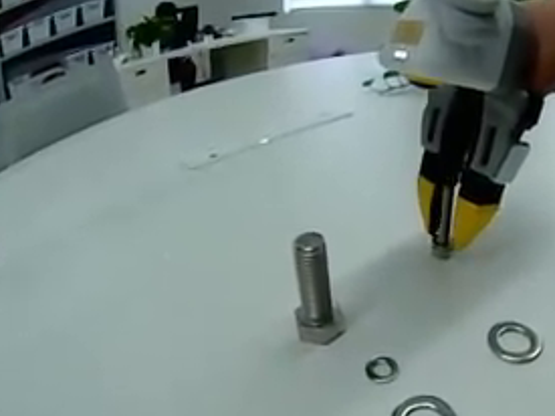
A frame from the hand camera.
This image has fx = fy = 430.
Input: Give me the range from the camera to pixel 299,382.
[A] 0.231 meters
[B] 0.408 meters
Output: A
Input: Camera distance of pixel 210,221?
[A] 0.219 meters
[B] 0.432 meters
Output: B
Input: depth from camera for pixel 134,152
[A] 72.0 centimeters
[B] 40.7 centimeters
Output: A
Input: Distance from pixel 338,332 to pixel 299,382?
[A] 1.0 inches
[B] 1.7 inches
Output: B
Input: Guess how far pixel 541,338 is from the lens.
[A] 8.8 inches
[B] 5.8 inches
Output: A
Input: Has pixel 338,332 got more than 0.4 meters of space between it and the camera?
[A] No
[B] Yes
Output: A
